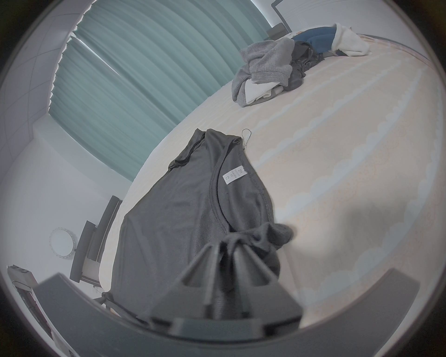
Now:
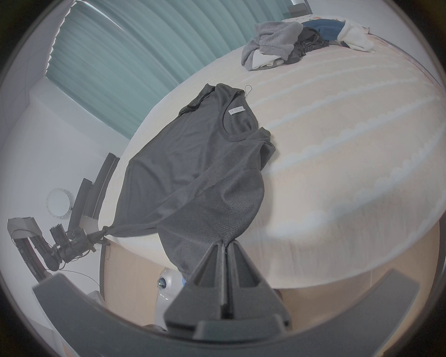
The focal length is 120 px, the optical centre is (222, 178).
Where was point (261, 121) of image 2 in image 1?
[277, 197]
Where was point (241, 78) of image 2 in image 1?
[235, 118]
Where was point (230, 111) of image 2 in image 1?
[225, 178]
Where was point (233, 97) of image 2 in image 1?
[228, 148]
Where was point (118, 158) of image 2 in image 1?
[120, 201]
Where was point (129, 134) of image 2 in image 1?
[131, 177]
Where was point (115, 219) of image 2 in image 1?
[112, 287]
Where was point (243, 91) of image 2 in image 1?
[240, 139]
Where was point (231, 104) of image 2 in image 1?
[227, 161]
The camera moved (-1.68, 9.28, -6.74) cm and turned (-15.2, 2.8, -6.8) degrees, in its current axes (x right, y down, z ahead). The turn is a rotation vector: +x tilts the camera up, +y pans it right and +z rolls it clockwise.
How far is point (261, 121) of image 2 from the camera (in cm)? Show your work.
In image 1: (277, 197)
Lens distortion: too large to triangulate
Depth by eye ≈ 19.2 cm
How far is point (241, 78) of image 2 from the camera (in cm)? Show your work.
In image 1: (235, 118)
Lens distortion: too large to triangulate
Depth by eye ≈ 31.2 cm
